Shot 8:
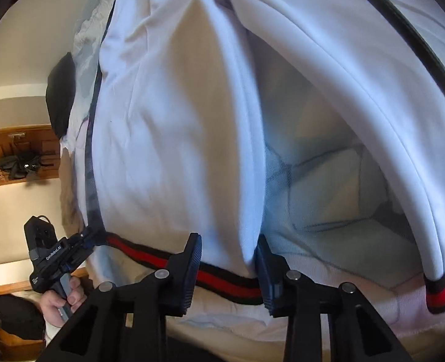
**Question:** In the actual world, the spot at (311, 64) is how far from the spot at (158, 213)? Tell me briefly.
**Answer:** About 0.149 meters.

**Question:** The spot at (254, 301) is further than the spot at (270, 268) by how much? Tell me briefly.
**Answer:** That's about 0.020 meters.

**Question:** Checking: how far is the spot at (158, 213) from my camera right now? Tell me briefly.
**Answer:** Depth: 0.150 meters.

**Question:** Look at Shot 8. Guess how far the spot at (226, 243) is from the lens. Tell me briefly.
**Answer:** I'd say 0.114 meters.

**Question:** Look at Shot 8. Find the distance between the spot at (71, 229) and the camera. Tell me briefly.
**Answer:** It's 0.322 meters away.

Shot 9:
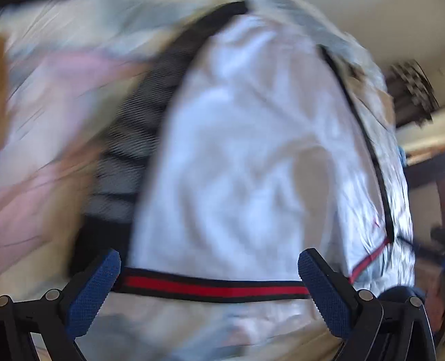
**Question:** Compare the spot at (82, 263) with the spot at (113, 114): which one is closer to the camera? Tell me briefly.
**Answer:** The spot at (82, 263) is closest.

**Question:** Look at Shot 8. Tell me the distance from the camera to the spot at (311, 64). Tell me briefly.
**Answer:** The depth is 0.069 meters.

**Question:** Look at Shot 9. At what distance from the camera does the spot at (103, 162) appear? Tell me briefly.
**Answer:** I'd say 0.171 meters.

